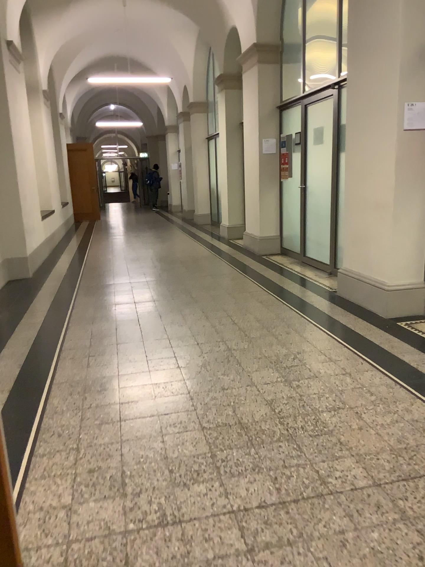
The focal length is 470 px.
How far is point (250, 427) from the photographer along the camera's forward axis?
7.68 ft

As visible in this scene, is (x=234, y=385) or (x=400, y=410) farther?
(x=234, y=385)

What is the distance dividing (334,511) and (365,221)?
3.00 m

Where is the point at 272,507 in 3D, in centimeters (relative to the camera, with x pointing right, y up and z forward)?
(23, -87, 177)

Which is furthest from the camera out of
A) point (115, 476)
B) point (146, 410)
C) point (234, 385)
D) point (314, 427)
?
point (234, 385)

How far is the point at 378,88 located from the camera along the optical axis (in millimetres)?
3834

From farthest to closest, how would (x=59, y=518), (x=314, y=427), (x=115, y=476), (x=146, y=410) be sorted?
(x=146, y=410)
(x=314, y=427)
(x=115, y=476)
(x=59, y=518)

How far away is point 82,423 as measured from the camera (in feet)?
8.00

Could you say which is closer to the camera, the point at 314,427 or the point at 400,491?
the point at 400,491

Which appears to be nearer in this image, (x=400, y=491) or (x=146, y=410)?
(x=400, y=491)

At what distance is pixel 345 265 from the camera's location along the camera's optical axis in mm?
4754

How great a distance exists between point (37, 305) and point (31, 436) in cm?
266

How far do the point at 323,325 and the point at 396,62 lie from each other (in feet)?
6.93

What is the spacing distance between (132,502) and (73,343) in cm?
201

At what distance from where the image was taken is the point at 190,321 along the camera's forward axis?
13.5 ft

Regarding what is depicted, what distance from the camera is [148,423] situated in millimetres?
2416

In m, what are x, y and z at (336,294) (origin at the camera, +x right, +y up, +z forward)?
(1.25, -0.17, 4.72)

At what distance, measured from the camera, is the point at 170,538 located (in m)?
1.64

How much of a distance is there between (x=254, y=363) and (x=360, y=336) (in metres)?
0.94

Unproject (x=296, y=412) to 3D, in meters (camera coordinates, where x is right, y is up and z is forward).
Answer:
(0.45, -0.71, 2.47)

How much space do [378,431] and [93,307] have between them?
10.0 feet

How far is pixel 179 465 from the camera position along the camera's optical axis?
2057mm

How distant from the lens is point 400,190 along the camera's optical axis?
12.1ft
